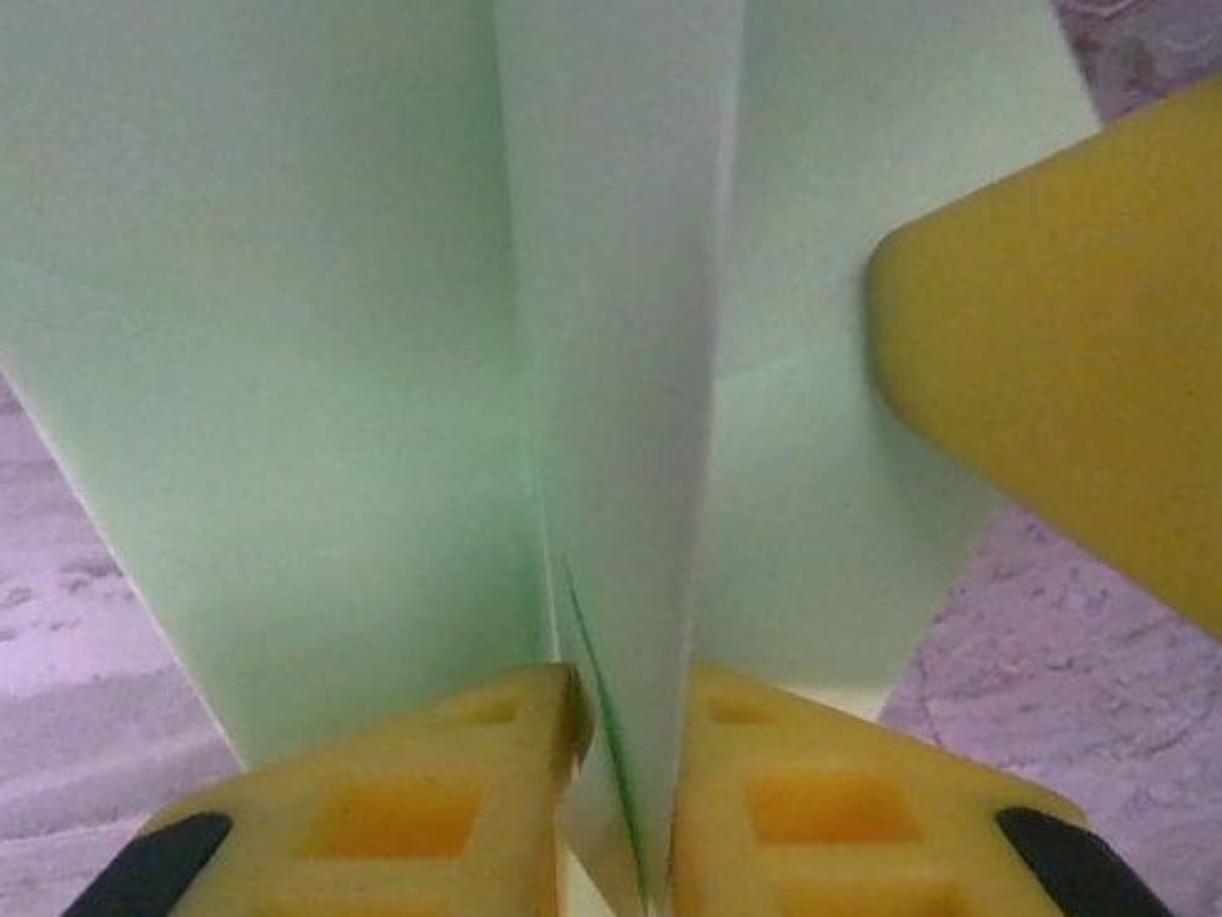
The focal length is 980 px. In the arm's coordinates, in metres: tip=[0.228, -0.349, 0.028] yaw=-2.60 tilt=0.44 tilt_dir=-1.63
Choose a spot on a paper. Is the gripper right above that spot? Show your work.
Paper: pixel (286, 200)
Spot straight below the gripper: (609, 716)
Gap right in the picture: about -0.028 m
Gap up in the picture: about 0.048 m
Picture right, in the arm's axes = (cos(yaw), sin(yaw)) = (cos(-2.60), sin(-2.60)) = (-0.857, -0.516)
Picture up, in the arm's axes = (-sin(yaw), cos(yaw)) = (0.516, -0.857)
Move = gap right * picture right + gap up * picture up = -0.028 * (-0.857, -0.516) + 0.048 * (0.516, -0.857) = (0.049, -0.027) m
New position = tip + move = (0.228, -0.349) + (0.049, -0.027) = (0.277, -0.376) m
Length of the move = sqrt(0.049^2 + (-0.027)^2) = 0.056 m
Lined up (within 0.02 m)? 0.056 >= 0.02, so no
